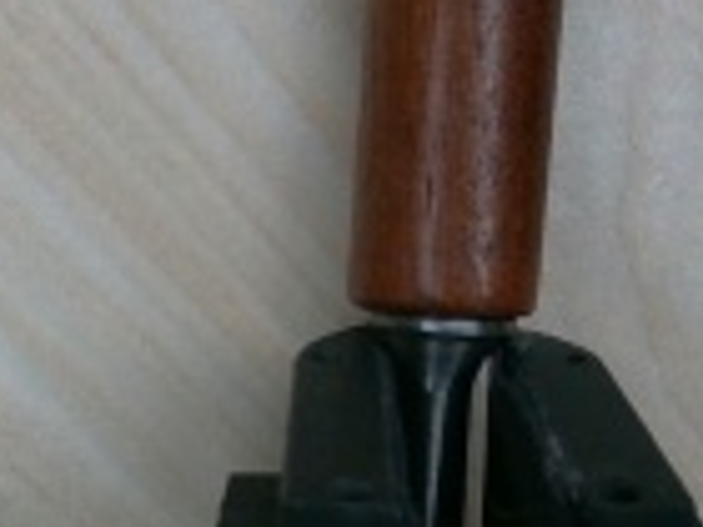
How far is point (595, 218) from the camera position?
119 mm

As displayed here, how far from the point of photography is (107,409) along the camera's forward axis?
110mm

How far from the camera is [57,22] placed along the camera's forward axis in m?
0.11

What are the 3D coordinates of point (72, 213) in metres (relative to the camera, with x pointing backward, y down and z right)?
(-0.109, -0.005, -0.028)

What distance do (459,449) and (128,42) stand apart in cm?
5.3

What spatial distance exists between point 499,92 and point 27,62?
0.05m

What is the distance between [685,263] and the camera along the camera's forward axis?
121 mm

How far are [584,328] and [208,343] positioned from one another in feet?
0.13

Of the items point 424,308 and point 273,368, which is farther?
point 273,368

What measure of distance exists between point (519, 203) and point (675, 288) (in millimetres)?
44

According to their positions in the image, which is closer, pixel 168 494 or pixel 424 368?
pixel 424 368

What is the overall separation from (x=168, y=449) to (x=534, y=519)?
47 millimetres

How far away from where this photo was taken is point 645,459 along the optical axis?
75mm

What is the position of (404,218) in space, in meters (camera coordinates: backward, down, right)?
(-0.084, -0.003, 0.004)

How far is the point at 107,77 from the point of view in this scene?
10.9 cm

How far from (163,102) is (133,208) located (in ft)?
0.04

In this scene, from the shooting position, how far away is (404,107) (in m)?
0.08

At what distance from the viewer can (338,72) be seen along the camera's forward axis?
0.11 m

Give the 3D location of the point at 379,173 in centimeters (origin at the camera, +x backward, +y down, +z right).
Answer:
(-8.5, -0.7, 0.2)

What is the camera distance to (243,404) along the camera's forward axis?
0.11 m
